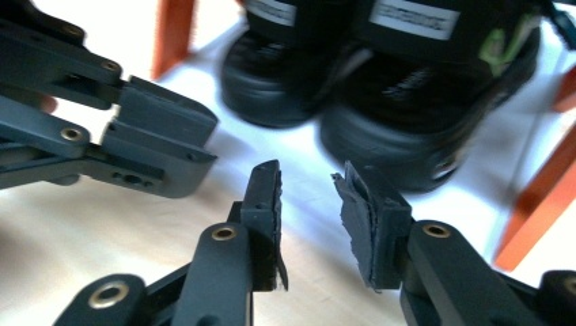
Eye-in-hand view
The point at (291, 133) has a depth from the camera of 177 millimeters.
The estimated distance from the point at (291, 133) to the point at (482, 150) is 104 millimeters.
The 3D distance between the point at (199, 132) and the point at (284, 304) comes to 86 millimeters.
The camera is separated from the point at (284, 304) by 131 millimeters.
